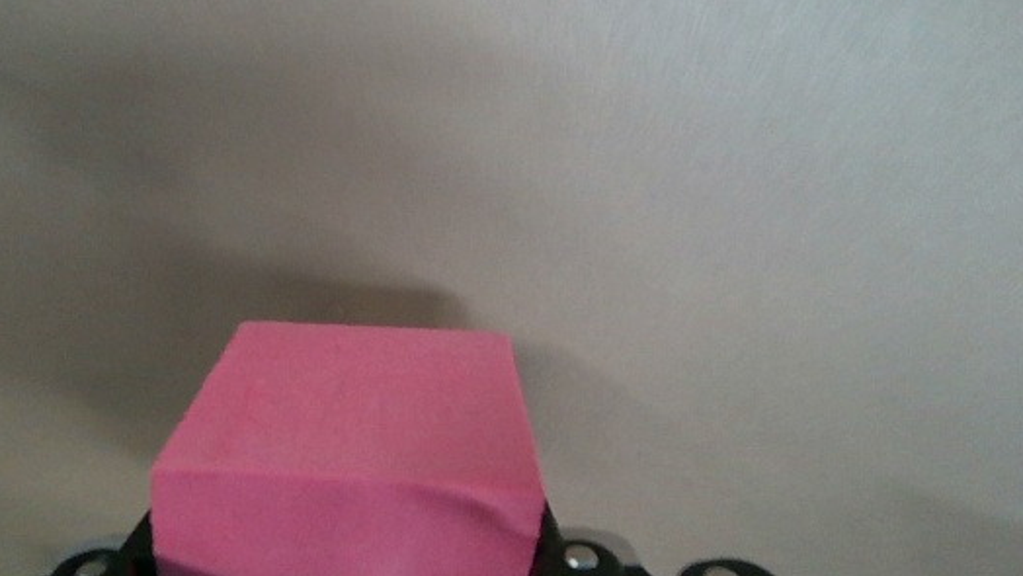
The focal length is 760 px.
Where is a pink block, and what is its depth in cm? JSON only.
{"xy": [348, 496], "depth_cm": 10.8}
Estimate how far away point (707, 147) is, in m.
0.18
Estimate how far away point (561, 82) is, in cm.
17.8
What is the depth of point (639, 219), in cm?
18.4
